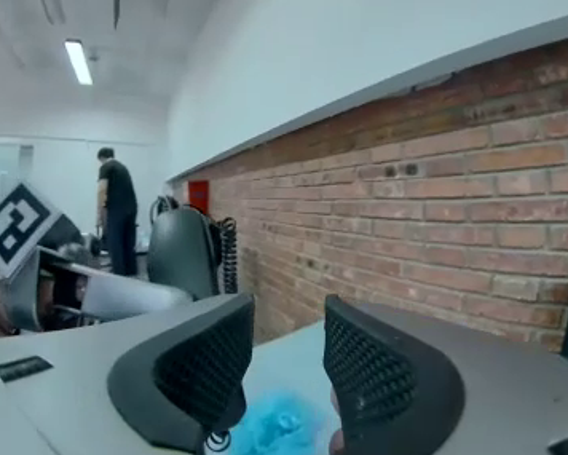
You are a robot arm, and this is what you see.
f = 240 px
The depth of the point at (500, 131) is 0.405 metres.
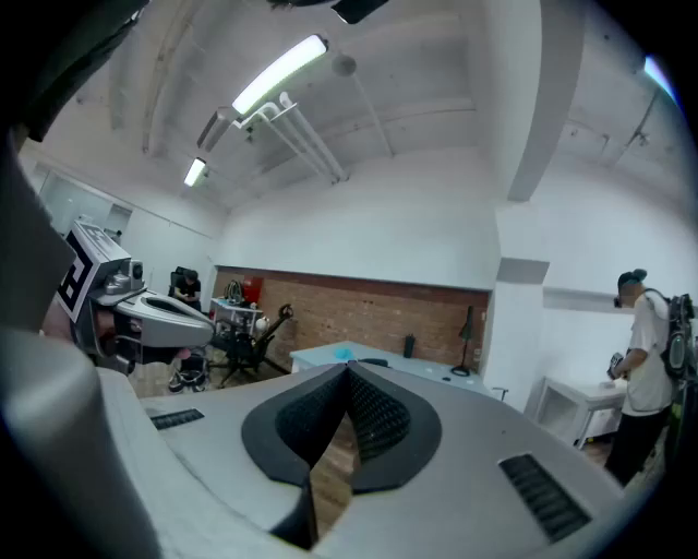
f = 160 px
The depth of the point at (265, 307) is 2.458 metres.
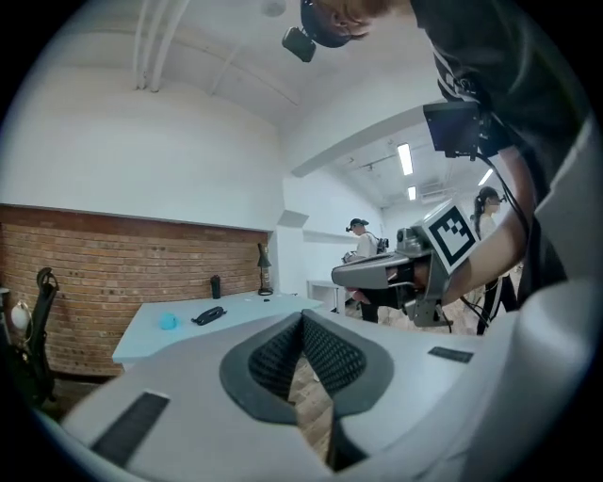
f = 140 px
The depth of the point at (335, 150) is 1.334 metres.
